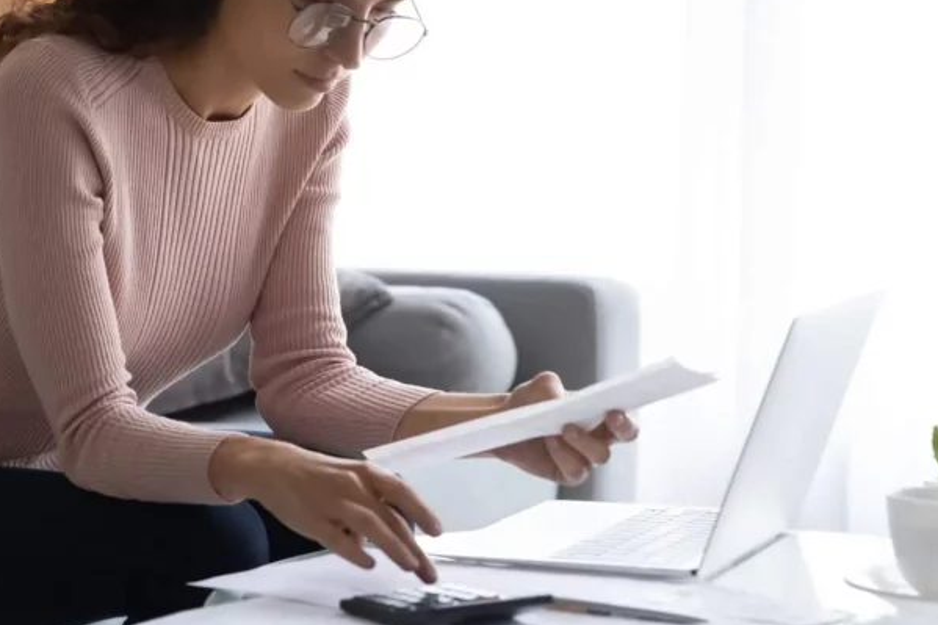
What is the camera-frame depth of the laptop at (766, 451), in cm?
124.1
